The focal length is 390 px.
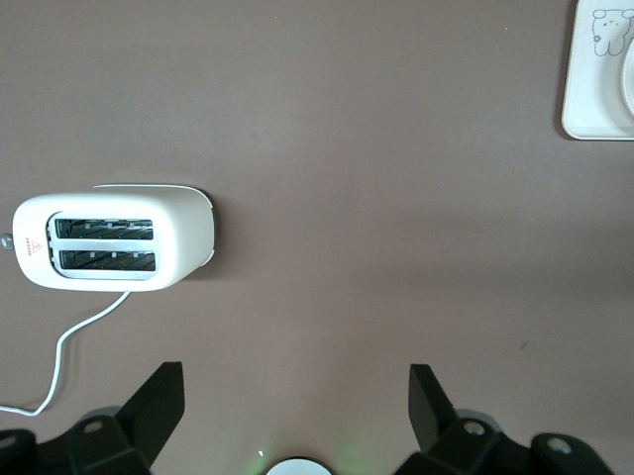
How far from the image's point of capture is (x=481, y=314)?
2.148 feet

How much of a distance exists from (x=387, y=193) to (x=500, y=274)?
0.23 m

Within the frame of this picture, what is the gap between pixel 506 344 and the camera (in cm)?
66.4

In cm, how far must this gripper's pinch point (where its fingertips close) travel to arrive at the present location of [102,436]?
8.0

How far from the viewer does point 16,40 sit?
0.60 metres

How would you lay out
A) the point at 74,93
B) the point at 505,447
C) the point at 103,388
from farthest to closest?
1. the point at 103,388
2. the point at 74,93
3. the point at 505,447

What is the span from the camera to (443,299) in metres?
0.65

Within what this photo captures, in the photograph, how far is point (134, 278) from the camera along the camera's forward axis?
509 millimetres

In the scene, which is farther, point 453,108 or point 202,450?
point 202,450

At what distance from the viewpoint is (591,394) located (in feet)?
2.21

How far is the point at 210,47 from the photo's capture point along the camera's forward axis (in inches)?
23.19

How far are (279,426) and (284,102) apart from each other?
1.883 ft

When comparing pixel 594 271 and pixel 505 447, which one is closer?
pixel 505 447

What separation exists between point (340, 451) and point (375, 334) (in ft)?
0.80

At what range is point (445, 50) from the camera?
1.889 ft

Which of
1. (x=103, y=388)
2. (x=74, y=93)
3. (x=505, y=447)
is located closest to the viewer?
(x=505, y=447)

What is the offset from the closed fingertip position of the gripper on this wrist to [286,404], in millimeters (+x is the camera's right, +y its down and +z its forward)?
(-51, 237, 539)

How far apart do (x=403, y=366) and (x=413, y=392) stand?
22.42 inches

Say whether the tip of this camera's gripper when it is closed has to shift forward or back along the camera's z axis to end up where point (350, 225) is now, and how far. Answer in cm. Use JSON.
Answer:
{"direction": "forward", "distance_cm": 47.0}

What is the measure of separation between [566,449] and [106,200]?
531 mm

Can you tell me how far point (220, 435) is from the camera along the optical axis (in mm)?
722

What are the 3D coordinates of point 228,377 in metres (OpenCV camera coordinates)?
(-0.167, 0.248, 0.698)

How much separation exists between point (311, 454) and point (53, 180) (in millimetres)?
670

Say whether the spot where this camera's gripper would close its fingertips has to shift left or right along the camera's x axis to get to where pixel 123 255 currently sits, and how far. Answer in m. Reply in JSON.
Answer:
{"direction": "left", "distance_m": 0.266}

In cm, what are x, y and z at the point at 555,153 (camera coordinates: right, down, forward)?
(36.9, -13.8, 59.8)

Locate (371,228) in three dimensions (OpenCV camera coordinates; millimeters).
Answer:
(85, -23, 634)

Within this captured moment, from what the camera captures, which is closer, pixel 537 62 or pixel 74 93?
pixel 537 62
